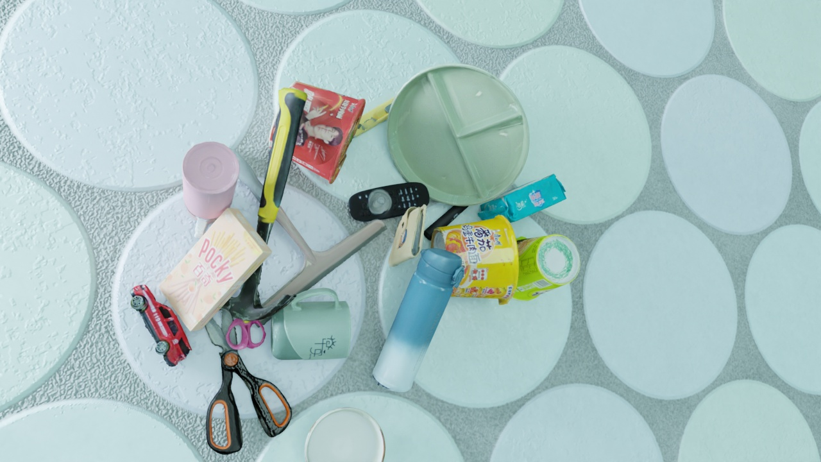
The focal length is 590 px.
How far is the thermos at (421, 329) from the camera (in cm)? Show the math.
Edge pixels: (448, 251), (390, 390)
Real span across the line of sight ≈ 21.9 cm
Span in pixels = √((448 − 390)² + (390 − 251)²) = 151 px
Distance from the camera = focal length × real span / span in pixels = 590 × 21.9 / 151 = 85.6 cm
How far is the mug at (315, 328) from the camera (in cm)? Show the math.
Edge pixels: (271, 323), (351, 323)
Real span across the line of sight ≈ 11.4 cm
Span in pixels = 351 − 271 = 80 px
Distance from the camera = focal length × real span / span in pixels = 590 × 11.4 / 80 = 84.1 cm
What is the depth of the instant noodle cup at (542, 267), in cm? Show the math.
Edge pixels: (518, 267), (580, 267)
Real span across the line of sight ≈ 10.1 cm
Span in pixels = 580 − 518 = 62 px
Distance from the camera = focal length × real span / span in pixels = 590 × 10.1 / 62 = 96.1 cm
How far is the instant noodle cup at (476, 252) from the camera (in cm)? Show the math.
Edge pixels: (430, 246), (517, 246)
Real span across the line of sight ≈ 13.8 cm
Span in pixels = 517 − 430 = 87 px
Distance from the camera = focal length × real span / span in pixels = 590 × 13.8 / 87 = 93.6 cm
